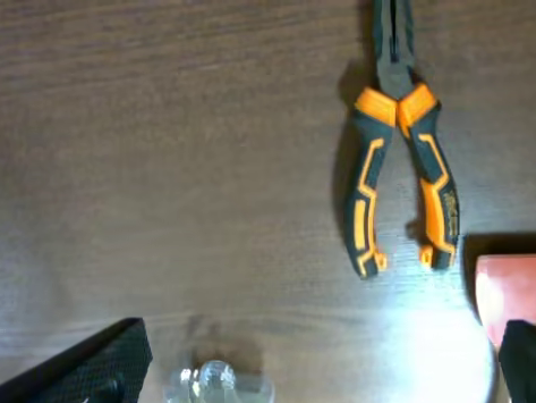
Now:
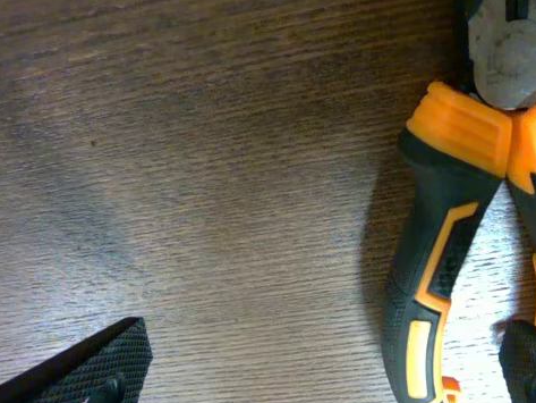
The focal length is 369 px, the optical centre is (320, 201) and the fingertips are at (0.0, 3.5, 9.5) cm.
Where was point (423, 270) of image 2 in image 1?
[361, 173]
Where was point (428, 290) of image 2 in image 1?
[364, 183]
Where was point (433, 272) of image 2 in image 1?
[366, 173]
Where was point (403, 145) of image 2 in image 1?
[351, 113]
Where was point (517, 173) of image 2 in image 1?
[400, 126]
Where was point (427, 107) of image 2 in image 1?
[362, 96]
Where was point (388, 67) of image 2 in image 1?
[345, 81]
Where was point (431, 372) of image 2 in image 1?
[367, 233]
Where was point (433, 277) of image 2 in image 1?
[366, 176]
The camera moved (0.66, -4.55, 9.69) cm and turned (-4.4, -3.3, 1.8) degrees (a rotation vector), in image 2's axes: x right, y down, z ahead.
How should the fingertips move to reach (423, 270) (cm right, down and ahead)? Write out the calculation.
Same point in image 1: (361, 173)
Lens distortion: small
With the camera's turn undone = (361, 173) rotated by (4.4, 3.3, -1.8) degrees = (382, 142)
Parallax in y = 142 − 270 = -128 px
Pixels from centre = 142 − 201 = -59 px
Depth = (focal length × move down − pixels from centre × move ahead) ÷ parallax = (369 × (-4.55) − (-59) × 9.69) ÷ (-128) = (-1678.95 − (-571.71)) ÷ (-128) = -1107.24 ÷ (-128) = 8.7 cm
Right of the camera = (x − centre x) × depth ÷ focal length = (423 − 320) × 8.7 ÷ 369 = 2.4 cm
Down from the camera = (y − centre y) × depth ÷ focal length = (270 − 201) × 8.7 ÷ 369 = 1.6 cm
From the fingertips = (right, down, depth) − fingertips = (2.4, 1.6, 8.7) − (0.0, 3.5, 9.5) = (2.4, -1.9, -0.8) cm
Would the fingertips close on that exact spot? no
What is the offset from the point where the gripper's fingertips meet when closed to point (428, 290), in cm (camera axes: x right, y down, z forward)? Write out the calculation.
Same point in image 1: (364, 183)
Lens distortion: small
With the camera's turn undone = (364, 183) rotated by (4.4, 3.3, -1.8) degrees = (385, 152)
Parallax in y = 152 − 290 = -138 px
Pixels from centre = 152 − 201 = -49 px
Depth = (focal length × move down − pixels from centre × move ahead) ÷ parallax = (369 × (-4.55) − (-49) × 9.69) ÷ (-138) = (-1678.95 − (-474.81)) ÷ (-138) = -1204.14 ÷ (-138) = 8.7 cm
Right of the camera = (x − centre x) × depth ÷ focal length = (428 − 320) × 8.7 ÷ 369 = 2.5 cm
Down from the camera = (y − centre y) × depth ÷ focal length = (290 − 201) × 8.7 ÷ 369 = 2.1 cm
From the fingertips = (right, down, depth) − fingertips = (2.5, 2.1, 8.7) − (0.0, 3.5, 9.5) = (2.5, -1.4, -0.8) cm
Would the fingertips close on that exact spot? maybe
